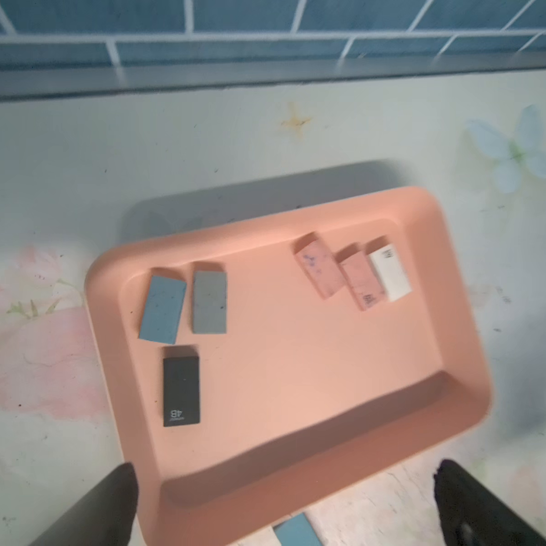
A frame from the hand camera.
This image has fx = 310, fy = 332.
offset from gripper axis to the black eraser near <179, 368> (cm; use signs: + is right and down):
-8, 6
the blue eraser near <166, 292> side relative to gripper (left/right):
left
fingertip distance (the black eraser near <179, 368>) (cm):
15
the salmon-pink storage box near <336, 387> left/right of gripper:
right
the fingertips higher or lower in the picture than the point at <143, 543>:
higher
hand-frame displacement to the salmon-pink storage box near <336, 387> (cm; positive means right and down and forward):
4, 10, 13
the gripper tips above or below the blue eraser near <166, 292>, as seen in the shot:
below
